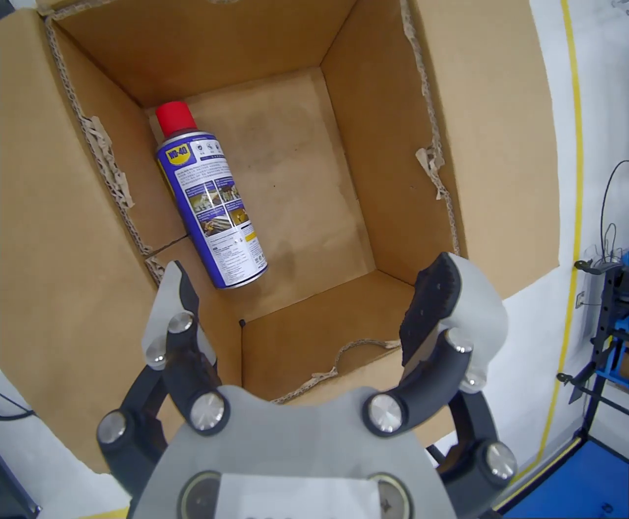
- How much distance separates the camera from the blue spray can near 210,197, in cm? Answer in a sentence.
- In camera coordinates, the blue spray can near 210,197 has a depth of 22.7 centimetres.
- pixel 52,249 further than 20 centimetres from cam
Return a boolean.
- False
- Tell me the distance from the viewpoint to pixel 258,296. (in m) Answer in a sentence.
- Relative to the camera, pixel 258,296 sits at a depth of 0.324 metres.
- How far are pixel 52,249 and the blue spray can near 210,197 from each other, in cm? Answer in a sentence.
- The direct distance between pixel 52,249 and the blue spray can near 210,197 works out to 12.4 centimetres.
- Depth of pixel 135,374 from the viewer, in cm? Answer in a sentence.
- From the viewpoint of this photo, pixel 135,374 is 15.3 centimetres away.
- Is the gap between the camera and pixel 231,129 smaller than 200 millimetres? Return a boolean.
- False
